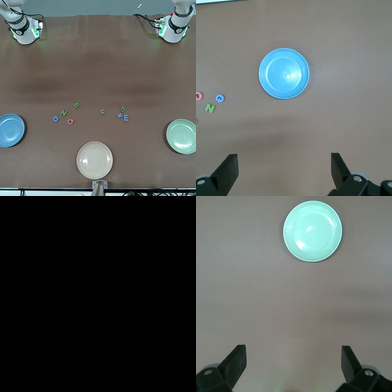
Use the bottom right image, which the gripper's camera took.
How wide is the green plate @ (313, 231) from the gripper's point of view? 200 mm
